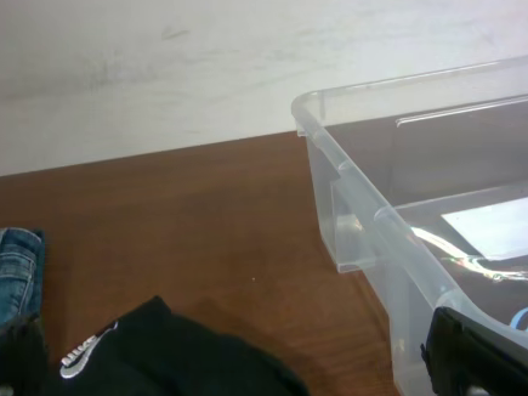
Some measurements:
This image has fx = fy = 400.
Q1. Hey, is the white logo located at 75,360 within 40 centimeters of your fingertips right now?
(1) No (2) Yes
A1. (2) Yes

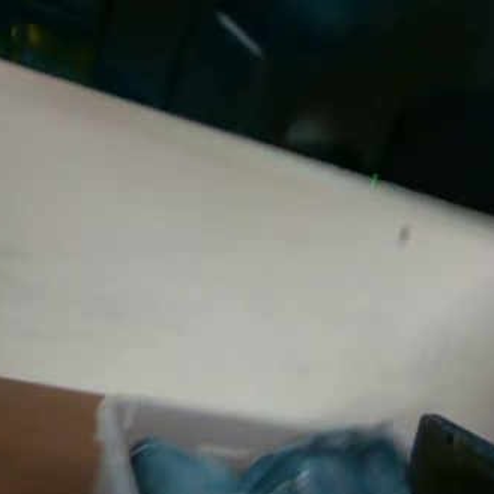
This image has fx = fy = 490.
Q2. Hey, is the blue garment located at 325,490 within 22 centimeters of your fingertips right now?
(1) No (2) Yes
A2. (1) No

